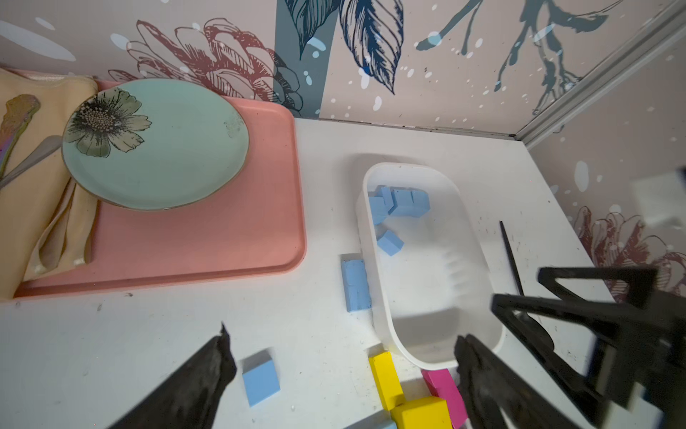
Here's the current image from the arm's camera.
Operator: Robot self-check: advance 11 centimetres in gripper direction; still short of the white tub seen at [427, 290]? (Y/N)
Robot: Y
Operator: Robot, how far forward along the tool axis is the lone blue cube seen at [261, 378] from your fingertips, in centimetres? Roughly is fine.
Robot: 8 centimetres
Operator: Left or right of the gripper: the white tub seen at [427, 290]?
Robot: right
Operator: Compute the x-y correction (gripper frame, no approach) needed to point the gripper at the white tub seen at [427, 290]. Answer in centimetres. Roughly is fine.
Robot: right: 13 centimetres, then down: 17 centimetres
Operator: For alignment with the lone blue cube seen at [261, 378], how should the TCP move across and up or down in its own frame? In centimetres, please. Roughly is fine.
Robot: left: 8 centimetres, then down: 16 centimetres
